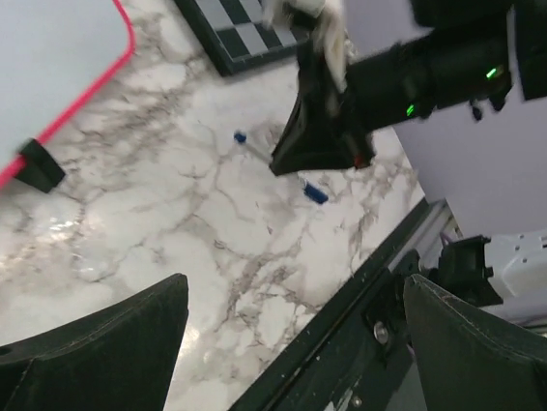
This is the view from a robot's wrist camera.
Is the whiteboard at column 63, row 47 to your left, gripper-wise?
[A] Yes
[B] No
[A] Yes
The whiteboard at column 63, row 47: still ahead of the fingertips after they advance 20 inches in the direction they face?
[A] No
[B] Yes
[A] No
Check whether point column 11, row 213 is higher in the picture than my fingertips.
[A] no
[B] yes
[B] yes
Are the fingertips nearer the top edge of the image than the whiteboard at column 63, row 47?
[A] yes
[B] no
[B] no
